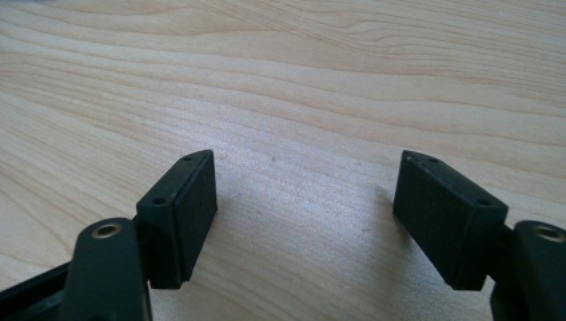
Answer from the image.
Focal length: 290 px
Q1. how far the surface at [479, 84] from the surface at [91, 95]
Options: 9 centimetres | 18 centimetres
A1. 18 centimetres

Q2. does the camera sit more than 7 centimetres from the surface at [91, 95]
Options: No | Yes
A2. Yes

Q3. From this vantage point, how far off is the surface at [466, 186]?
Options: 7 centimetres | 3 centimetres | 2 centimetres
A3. 7 centimetres

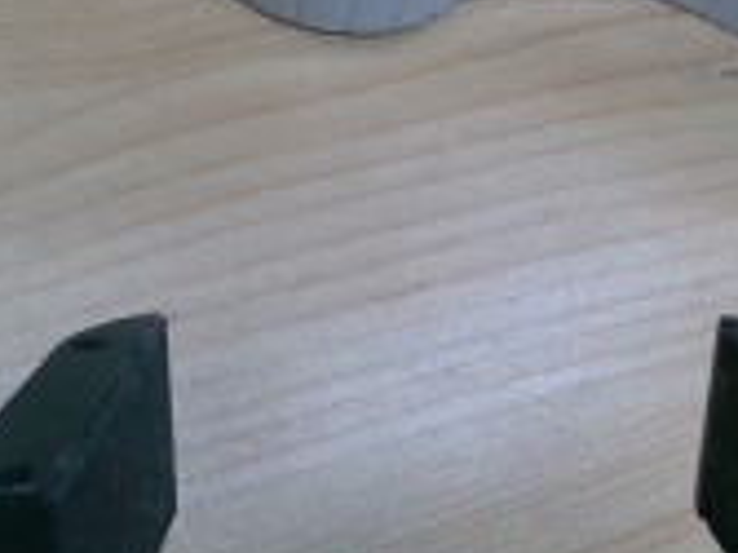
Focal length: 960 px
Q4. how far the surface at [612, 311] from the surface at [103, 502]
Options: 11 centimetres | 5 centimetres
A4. 11 centimetres

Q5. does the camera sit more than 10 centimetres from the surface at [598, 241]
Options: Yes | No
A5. Yes

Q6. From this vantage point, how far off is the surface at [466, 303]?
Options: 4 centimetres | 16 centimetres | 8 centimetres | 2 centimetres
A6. 16 centimetres

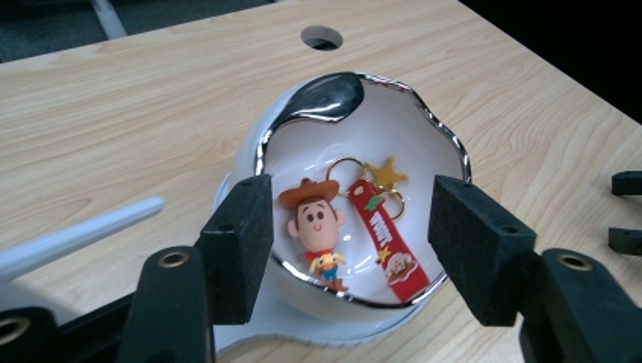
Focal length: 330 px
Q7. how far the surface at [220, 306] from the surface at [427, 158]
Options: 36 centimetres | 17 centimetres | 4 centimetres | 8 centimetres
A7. 17 centimetres

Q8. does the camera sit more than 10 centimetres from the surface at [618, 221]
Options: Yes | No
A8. Yes

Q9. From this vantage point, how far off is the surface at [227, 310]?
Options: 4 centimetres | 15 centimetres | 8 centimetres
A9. 8 centimetres

